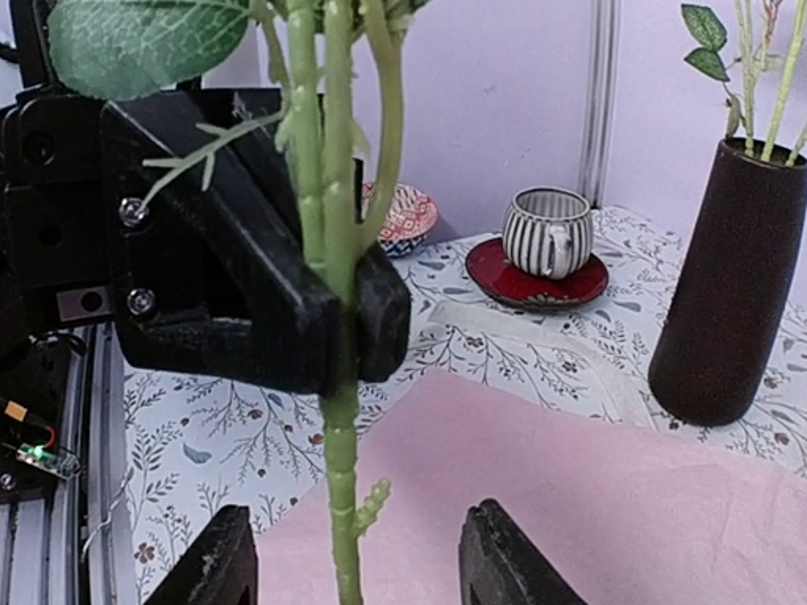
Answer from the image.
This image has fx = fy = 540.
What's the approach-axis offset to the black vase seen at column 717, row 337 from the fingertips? Around 7.8 inches to go.
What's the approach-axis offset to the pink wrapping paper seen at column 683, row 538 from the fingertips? Around 3.8 inches to go.
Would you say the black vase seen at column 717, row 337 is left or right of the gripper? Looks like right.
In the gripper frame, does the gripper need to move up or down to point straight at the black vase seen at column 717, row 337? Go down.
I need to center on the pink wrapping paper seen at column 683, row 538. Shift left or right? That's right.
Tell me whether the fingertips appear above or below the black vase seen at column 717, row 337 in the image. The fingertips appear below the black vase seen at column 717, row 337 in the image.
